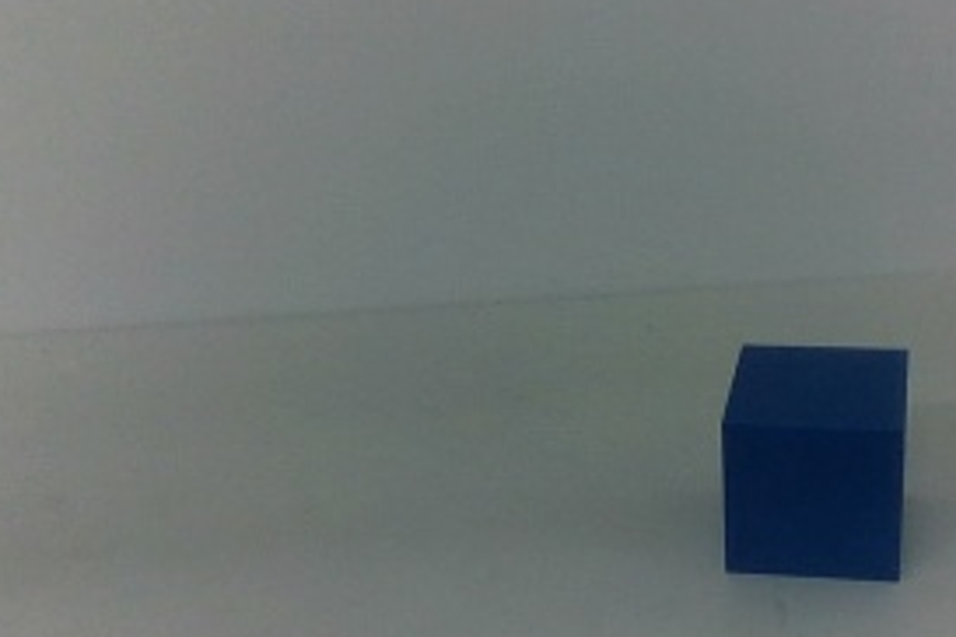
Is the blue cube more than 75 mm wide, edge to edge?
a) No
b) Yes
a
